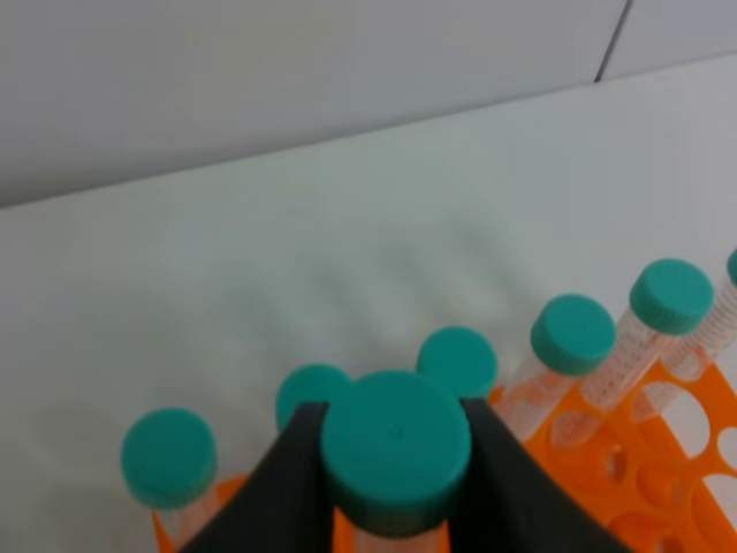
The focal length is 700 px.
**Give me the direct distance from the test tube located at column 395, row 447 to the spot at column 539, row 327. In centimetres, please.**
11.4 cm

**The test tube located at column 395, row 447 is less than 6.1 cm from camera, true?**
No

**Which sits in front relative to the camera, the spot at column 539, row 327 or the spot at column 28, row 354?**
The spot at column 539, row 327

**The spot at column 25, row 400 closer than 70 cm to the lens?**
Yes

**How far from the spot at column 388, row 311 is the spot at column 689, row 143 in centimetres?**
21.4 cm

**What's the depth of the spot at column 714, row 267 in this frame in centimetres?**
35.7 cm

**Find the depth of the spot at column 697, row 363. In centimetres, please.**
24.6 cm

